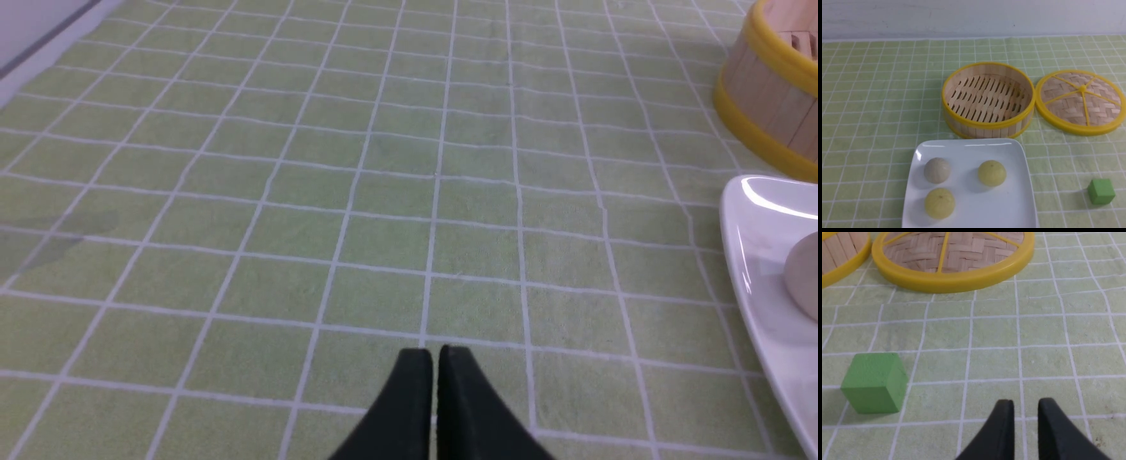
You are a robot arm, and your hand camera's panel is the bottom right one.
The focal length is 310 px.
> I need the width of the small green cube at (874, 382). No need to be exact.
about 0.05 m
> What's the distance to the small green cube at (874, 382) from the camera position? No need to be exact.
about 0.23 m
